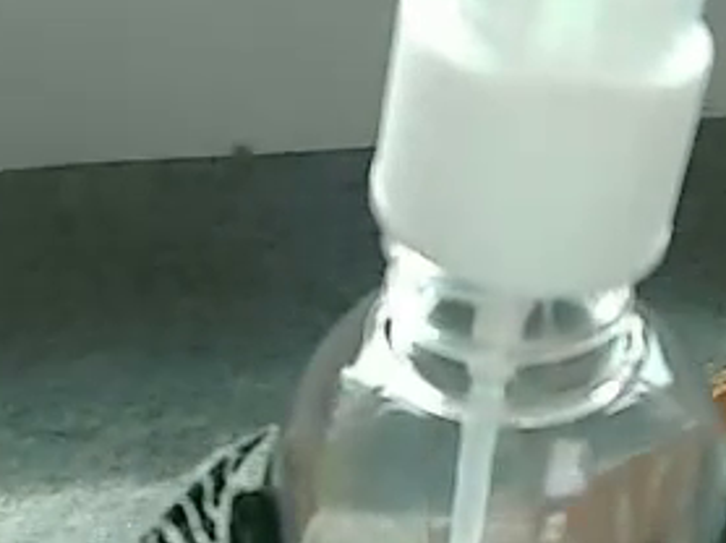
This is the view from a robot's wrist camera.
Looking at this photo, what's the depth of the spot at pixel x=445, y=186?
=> 78mm
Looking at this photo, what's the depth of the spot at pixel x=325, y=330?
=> 382mm
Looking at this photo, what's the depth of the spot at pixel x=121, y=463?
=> 348mm
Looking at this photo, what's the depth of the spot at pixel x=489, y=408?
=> 89mm
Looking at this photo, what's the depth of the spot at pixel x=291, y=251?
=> 413mm
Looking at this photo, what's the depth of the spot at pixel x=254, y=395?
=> 364mm
